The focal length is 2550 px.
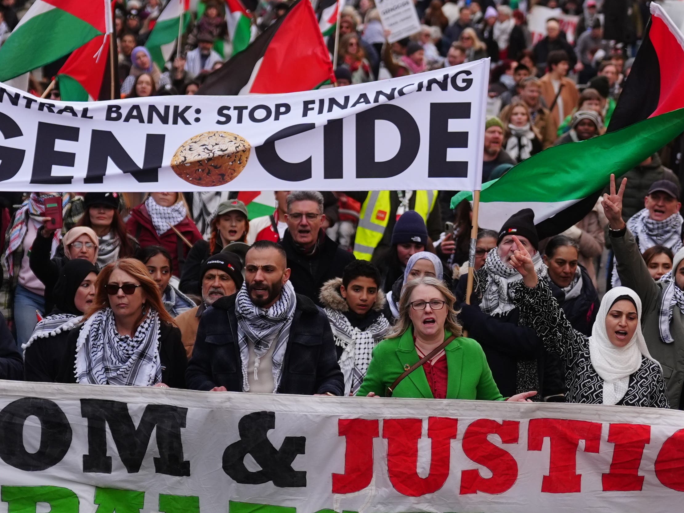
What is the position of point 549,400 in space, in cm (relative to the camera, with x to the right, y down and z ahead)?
(81, 56, 1002)

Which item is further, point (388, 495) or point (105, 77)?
point (105, 77)

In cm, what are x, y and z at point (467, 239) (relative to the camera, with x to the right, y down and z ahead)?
(66, -9, 1350)

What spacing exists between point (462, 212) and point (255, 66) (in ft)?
7.20

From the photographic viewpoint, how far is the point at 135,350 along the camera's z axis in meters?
9.76

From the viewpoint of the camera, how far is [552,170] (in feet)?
39.1

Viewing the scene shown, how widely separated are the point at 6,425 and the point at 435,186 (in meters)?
2.40

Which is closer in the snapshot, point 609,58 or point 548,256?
point 548,256

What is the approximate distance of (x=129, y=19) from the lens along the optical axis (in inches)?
1243

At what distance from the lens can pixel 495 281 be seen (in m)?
10.7

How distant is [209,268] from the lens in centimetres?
1042

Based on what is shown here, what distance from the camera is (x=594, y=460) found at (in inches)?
378

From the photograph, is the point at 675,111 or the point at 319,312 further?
the point at 675,111

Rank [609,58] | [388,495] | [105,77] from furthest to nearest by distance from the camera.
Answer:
[609,58] > [105,77] > [388,495]

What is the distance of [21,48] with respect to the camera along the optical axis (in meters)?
14.8

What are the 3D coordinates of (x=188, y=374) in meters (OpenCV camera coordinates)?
(-0.59, 0.45, 9.82)

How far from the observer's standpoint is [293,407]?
9518 millimetres

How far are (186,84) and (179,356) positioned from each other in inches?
556

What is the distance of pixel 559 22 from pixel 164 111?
2450 centimetres

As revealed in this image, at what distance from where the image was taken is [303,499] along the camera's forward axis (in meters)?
9.53

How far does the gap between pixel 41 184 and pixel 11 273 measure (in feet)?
5.97

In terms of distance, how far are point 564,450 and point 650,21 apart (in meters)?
4.08

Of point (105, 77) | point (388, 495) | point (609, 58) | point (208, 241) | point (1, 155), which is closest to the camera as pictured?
point (388, 495)
